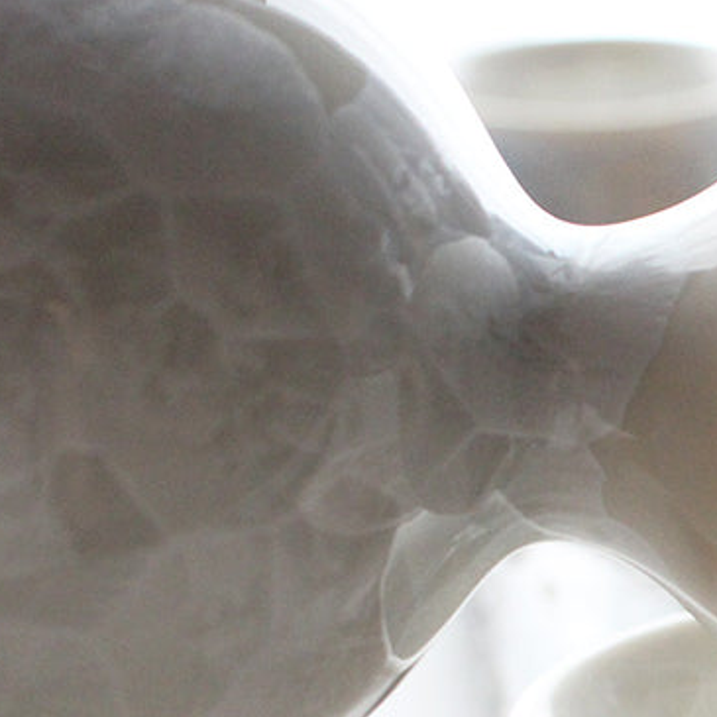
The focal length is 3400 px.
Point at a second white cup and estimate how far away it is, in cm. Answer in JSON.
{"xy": [609, 120], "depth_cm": 60.6}
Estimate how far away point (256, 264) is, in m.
0.261
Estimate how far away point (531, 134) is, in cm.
60.6
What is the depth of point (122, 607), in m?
0.263
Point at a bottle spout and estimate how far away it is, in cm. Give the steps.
Location: (674, 386)
Edges: (662, 582), (686, 201)
Size in the image = √((686 − 662)² + (582 − 201)²) = 382 px
Real size ≈ 3.1 cm
Depth = focal length × real size / size in the image = 3400 × 3.1 / 382 = 27.6 cm
